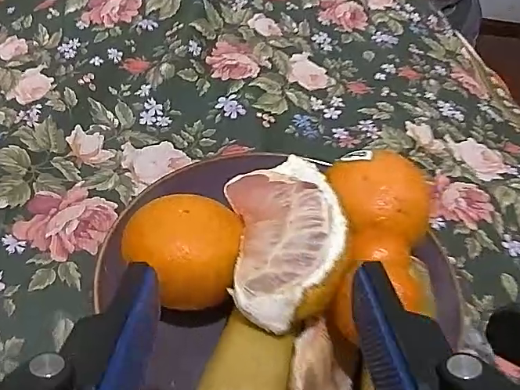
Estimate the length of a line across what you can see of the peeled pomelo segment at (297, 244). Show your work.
Actual span: about 4.7 cm
Opposite edges: (241, 248), (345, 241)
Span in the image = sqrt((345 - 241)^2 + (248 - 241)^2) = 104 px
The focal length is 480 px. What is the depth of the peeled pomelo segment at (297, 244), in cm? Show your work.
Distance from the camera = focal length * actual span / span in the image = 480 * 4.7 / 104 = 21.7 cm
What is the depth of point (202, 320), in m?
0.230
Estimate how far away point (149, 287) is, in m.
0.108
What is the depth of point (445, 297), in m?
0.245
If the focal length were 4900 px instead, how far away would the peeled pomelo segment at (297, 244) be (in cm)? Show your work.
Distance from the camera = focal length * actual span / span in the image = 4900 * 4.7 / 104 = 221.4 cm
